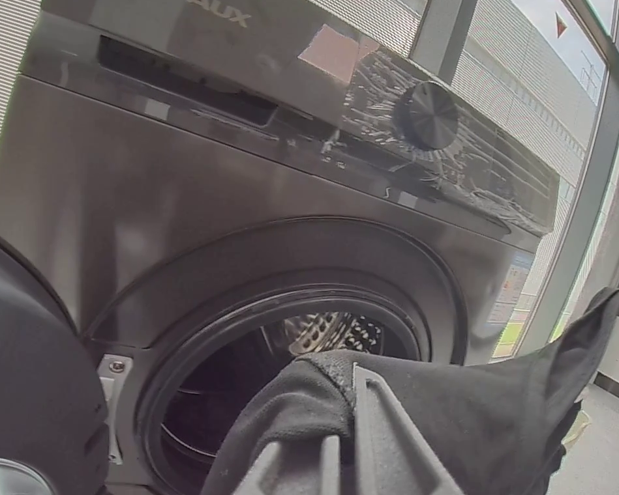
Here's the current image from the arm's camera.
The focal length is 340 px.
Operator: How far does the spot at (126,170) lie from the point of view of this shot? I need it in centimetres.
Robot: 19.9
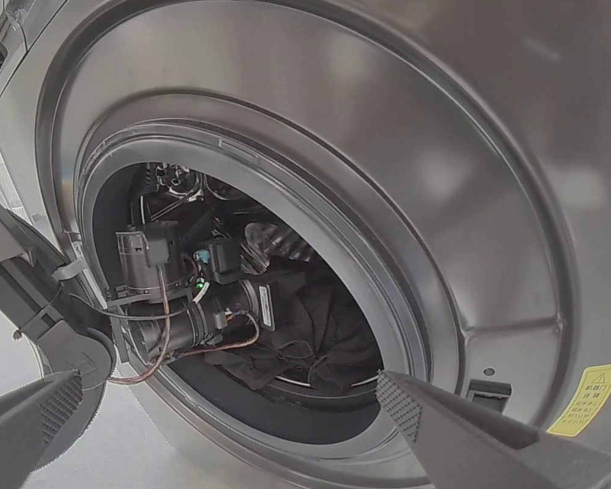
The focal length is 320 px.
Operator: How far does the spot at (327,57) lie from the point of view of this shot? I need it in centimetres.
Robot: 10.0
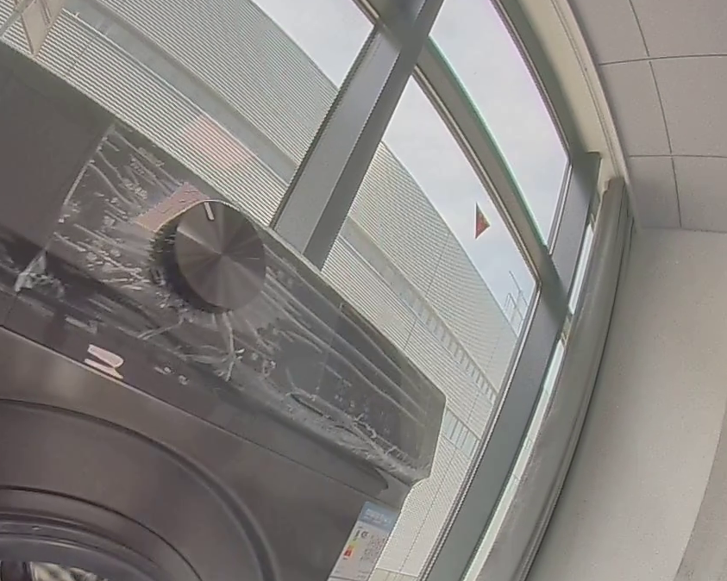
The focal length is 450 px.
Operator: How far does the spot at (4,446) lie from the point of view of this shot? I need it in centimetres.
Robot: 15.6
